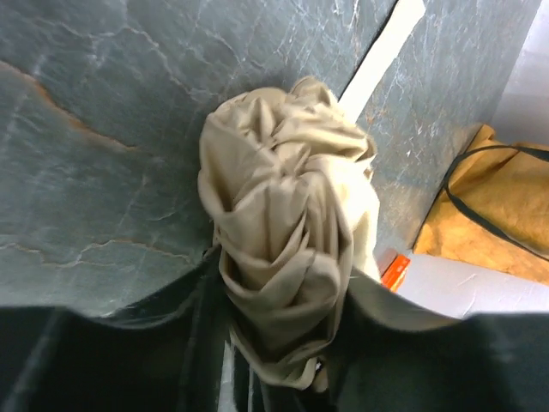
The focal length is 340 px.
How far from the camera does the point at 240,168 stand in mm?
110

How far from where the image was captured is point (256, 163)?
0.106 meters

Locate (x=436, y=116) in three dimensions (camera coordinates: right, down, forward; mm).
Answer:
(164, -95, 351)

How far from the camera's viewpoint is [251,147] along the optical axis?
0.351ft

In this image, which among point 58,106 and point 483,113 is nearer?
point 58,106

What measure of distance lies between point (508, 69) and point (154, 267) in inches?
25.56

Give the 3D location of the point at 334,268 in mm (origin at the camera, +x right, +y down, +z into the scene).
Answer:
(16, 18, 100)

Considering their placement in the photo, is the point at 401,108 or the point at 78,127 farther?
the point at 401,108

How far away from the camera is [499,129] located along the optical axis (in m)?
0.743

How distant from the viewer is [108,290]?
0.123 metres

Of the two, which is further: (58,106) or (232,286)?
(232,286)

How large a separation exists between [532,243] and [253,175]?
0.620 m

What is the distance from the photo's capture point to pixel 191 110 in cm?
11.1

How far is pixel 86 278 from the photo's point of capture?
0.113 metres

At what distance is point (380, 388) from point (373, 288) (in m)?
0.030

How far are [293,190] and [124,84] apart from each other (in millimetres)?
55

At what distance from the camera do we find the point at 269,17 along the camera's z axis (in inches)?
4.60

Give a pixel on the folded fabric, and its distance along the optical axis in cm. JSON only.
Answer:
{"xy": [287, 215], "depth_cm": 9.9}
